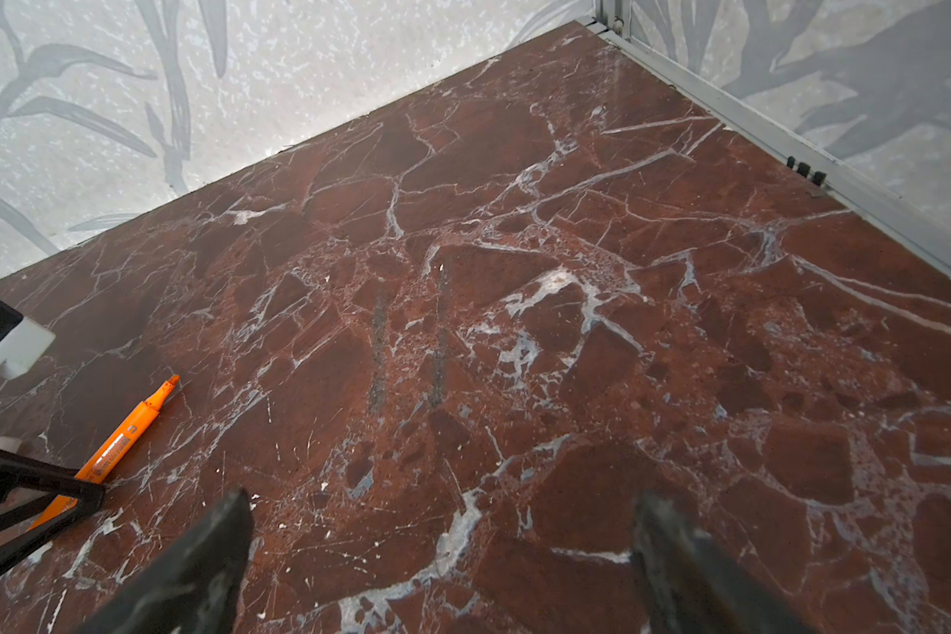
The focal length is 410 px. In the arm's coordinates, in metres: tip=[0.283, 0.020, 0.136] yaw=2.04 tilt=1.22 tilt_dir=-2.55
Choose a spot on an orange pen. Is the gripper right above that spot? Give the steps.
Orange pen: pixel (144, 414)
Spot straight below the gripper: (519, 584)
Gap right in the image ≈ -0.263 m
Gap up in the image ≈ 0.107 m
Image right, in the arm's axes = (cos(yaw), sin(yaw)) = (cos(2.04), sin(2.04)) = (-0.452, 0.892)
Image up, in the arm's axes = (-sin(yaw), cos(yaw)) = (-0.892, -0.452)
Move = gap right × image right + gap up × image up = -0.263 × (-0.452, 0.892) + 0.107 × (-0.892, -0.452) = (0.023, -0.283) m
Target = tip + move = (0.283, 0.020) + (0.023, -0.283) = (0.306, -0.263) m
Distance to move = √(0.023² + (-0.283)²) = 0.284 m
Lined up (within 0.02 m)? 0.284 ≥ 0.02, so no
